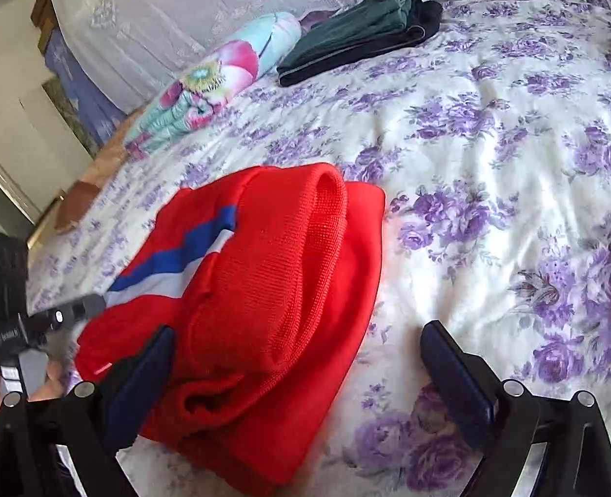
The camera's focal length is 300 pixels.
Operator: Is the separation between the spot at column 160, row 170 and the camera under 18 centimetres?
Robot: no
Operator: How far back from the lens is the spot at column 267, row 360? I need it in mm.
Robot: 95 millimetres
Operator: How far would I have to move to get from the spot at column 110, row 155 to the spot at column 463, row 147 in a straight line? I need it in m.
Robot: 0.943 metres
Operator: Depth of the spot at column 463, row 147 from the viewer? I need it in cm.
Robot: 15.5 centimetres
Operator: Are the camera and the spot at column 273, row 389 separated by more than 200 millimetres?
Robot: no
